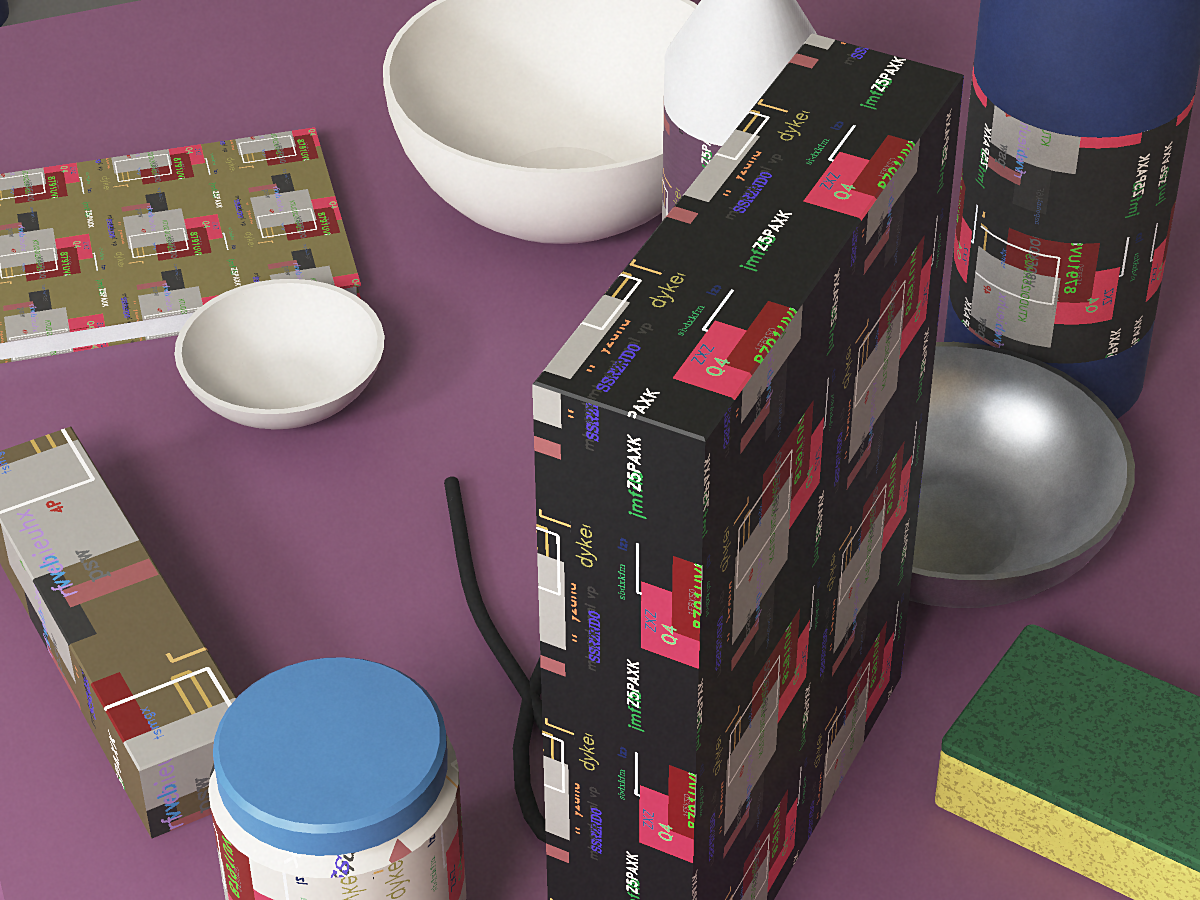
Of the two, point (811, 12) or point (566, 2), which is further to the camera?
point (811, 12)

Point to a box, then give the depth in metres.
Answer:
[742, 488], 0.758 metres

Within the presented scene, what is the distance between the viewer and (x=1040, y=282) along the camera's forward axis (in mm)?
1079

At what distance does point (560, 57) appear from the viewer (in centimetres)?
128.6

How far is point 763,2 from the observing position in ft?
3.49

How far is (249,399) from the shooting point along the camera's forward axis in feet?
3.76

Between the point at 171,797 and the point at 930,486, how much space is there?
0.34 metres

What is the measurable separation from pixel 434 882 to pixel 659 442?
215mm

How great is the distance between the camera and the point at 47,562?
1.02m

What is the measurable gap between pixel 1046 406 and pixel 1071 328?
0.03 metres

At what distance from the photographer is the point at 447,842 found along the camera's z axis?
2.836ft

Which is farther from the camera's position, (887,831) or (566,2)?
(566,2)

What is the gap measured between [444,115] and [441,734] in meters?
0.48

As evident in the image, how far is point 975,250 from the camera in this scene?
3.591 feet

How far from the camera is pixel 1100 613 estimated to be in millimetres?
1054

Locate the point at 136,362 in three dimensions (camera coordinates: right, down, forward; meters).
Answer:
(-0.204, -0.039, 1.170)

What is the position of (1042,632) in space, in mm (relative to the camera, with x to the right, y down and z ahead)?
(166, 68, 997)

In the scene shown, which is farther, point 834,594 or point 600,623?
point 834,594
